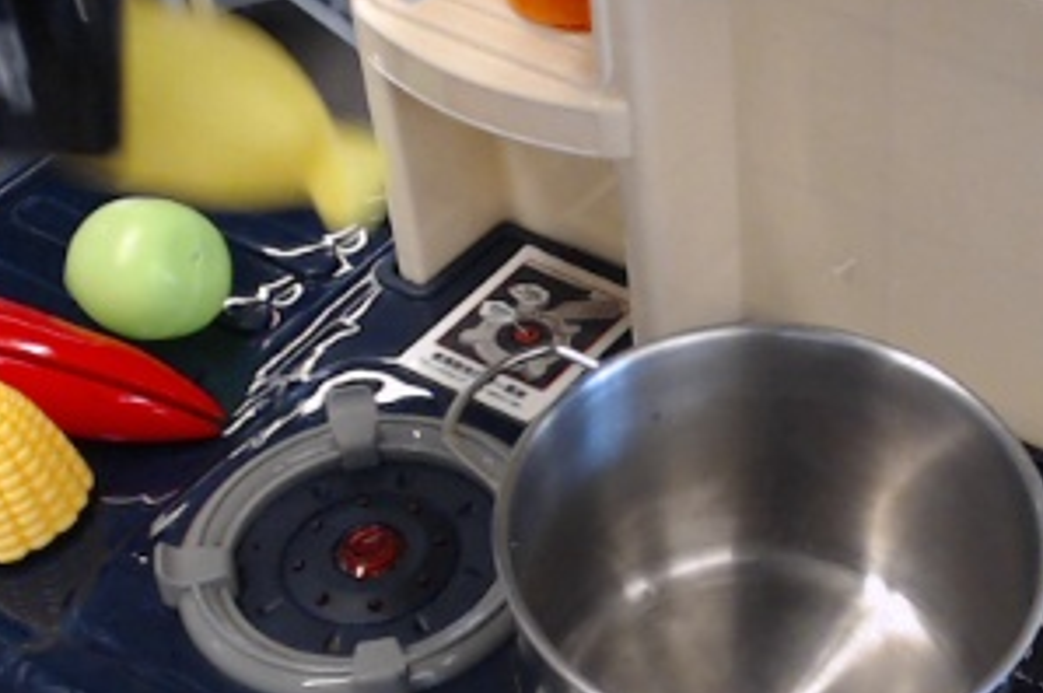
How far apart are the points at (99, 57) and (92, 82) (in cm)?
1.5
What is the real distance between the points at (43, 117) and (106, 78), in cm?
2.1
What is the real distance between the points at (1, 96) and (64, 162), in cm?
4.3
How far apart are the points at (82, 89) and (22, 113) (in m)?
0.01
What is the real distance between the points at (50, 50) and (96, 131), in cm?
3.4
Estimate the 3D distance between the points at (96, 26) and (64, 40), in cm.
0.6
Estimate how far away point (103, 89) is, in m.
0.34
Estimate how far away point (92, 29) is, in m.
0.33
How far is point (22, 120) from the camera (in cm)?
35.1
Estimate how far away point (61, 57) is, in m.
0.33
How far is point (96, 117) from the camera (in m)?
0.35
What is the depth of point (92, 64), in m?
0.33
